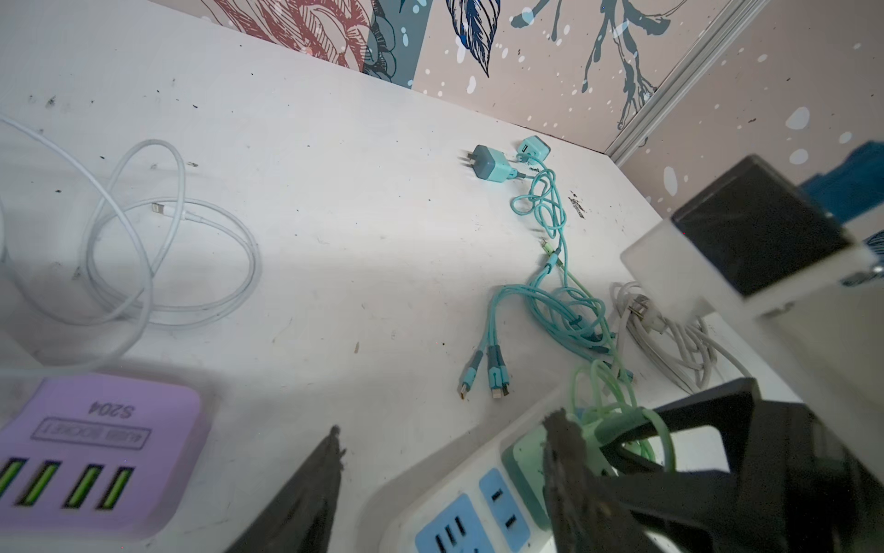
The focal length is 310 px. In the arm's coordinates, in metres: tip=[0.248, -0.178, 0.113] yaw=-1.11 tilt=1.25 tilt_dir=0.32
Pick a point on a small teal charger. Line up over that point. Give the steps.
Small teal charger: pixel (493, 165)
Spot straight below the gripper: (357, 506)
Offset right in the image ≈ 0.113 m
Offset up in the image ≈ 0.352 m
Image right, in the arm's axes = (cos(yaw), sin(yaw)) = (cos(-1.11), sin(-1.11)) = (0.445, -0.896)
Image up, in the arm's axes = (-sin(yaw), cos(yaw)) = (0.896, 0.445)
Move = offset right × image right + offset up × image up = 0.113 × (0.445, -0.896) + 0.352 × (0.896, 0.445) = (0.366, 0.055) m
New position = tip + move = (0.248, -0.178) + (0.366, 0.055) = (0.614, -0.123) m
Length of the move = √(0.366² + 0.055²) = 0.370 m
Lined up before the move (within 0.02 m)? 0.370 ≥ 0.02, so no
